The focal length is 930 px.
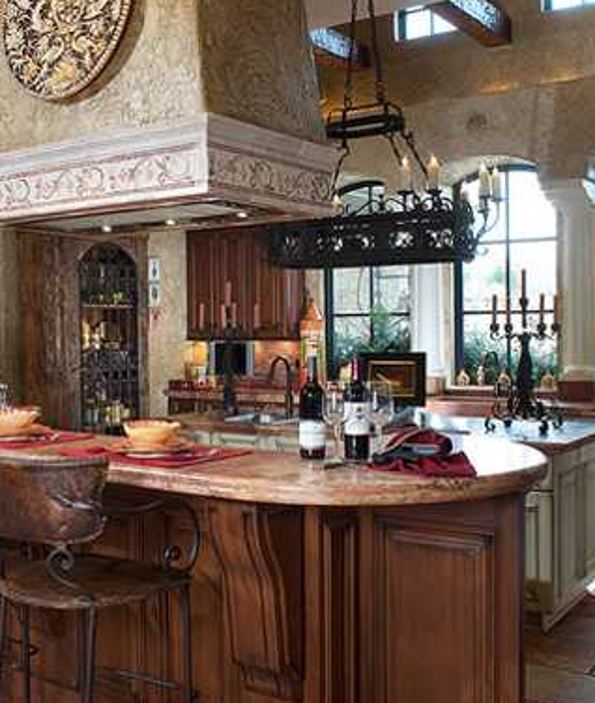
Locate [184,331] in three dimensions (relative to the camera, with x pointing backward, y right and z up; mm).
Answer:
(-8847, -1091, 188)

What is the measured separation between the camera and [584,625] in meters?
4.61

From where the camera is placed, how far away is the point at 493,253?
25.3 ft

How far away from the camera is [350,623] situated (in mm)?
2784

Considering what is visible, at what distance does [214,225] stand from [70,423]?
11.5 ft

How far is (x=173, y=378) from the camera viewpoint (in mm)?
8710

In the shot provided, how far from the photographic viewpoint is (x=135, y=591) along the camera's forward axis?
96.6 inches

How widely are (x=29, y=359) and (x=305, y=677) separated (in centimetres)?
471

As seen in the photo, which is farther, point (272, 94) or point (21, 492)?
point (272, 94)

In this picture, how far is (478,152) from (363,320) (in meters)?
1.85

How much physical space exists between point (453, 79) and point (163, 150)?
5.07 meters

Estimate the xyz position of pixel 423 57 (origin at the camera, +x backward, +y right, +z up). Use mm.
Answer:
(-7813, 1048, 2462)

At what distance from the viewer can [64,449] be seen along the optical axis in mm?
3110

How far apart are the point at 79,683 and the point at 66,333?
4.20 meters

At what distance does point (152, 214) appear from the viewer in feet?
11.8

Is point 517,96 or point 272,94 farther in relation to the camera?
point 517,96

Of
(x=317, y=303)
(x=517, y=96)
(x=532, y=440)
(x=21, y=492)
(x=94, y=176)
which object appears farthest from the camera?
(x=317, y=303)

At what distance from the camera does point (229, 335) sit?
4.85 meters

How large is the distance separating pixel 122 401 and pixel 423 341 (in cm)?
258

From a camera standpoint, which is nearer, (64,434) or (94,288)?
(64,434)

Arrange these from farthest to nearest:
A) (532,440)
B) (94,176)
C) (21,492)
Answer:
(532,440), (94,176), (21,492)

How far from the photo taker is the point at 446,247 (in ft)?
16.4

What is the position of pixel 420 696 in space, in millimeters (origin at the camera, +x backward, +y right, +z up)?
(-2733, 355, -1006)
